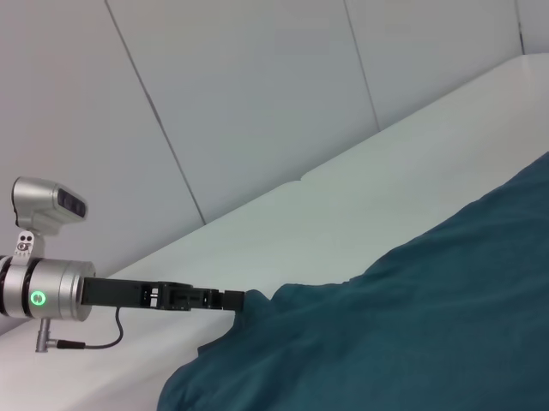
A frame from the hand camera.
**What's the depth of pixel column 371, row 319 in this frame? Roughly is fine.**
Close to 46 centimetres.

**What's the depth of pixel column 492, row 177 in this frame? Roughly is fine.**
Close to 66 centimetres.

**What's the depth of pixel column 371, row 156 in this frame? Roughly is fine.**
Close to 89 centimetres.

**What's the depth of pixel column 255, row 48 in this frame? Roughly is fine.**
Close to 87 centimetres.

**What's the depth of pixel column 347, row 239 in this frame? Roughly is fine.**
Close to 65 centimetres.

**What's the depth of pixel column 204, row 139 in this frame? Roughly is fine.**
Close to 87 centimetres.

